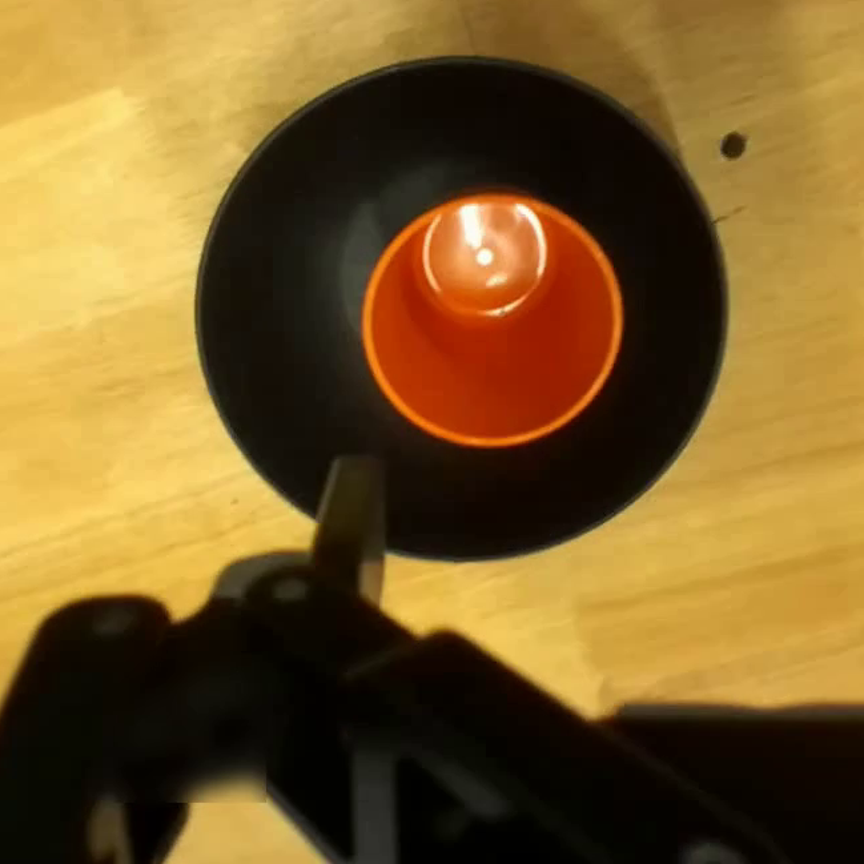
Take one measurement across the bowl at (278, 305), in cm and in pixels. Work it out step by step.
True size ≈ 17.5 cm
Edge pixels: (222, 200), (703, 413)
Size in pixels = √((703 − 222)² + (413 − 200)²) = 526 px
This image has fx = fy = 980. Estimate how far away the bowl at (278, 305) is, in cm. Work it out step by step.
Depth = focal length × true size / size in pixels = 980 × 17.5 / 526 = 32.6 cm
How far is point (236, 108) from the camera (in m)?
0.366
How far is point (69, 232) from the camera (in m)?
0.385
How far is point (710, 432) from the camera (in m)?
0.417
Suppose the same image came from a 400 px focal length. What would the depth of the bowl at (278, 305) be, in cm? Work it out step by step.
Depth = focal length × true size / size in pixels = 400 × 17.5 / 526 = 13.3 cm
